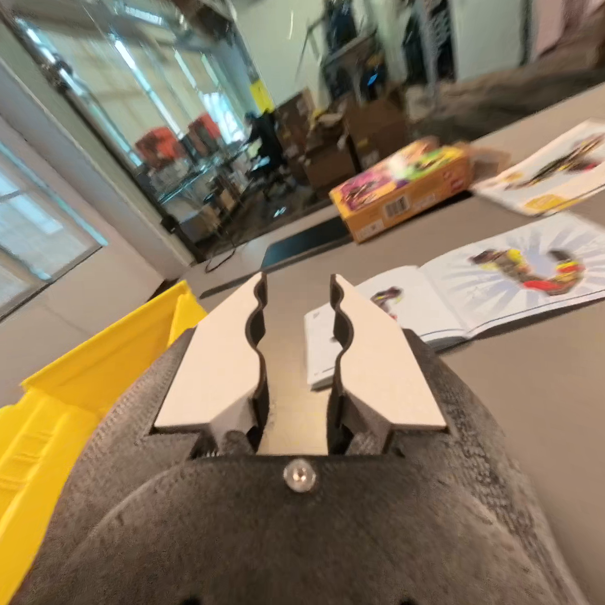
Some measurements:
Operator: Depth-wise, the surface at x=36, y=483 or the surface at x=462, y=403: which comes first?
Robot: the surface at x=462, y=403
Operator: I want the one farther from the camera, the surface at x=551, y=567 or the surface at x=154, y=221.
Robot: the surface at x=154, y=221
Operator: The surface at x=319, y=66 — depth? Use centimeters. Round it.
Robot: 483 centimeters
